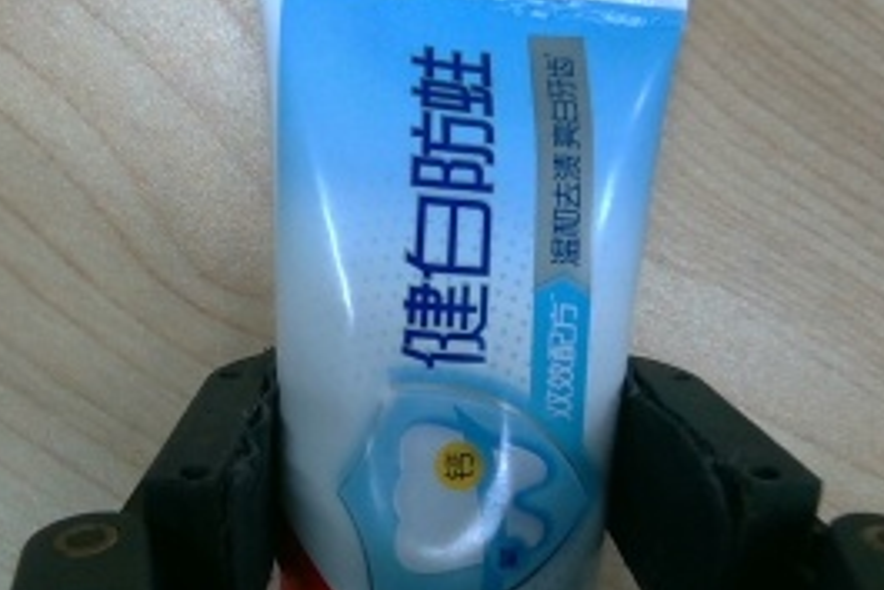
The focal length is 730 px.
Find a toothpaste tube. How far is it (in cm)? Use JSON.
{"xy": [472, 75], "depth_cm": 9.3}
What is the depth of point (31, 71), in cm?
10.6
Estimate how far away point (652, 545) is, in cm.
8.1
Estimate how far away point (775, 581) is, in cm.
6.8
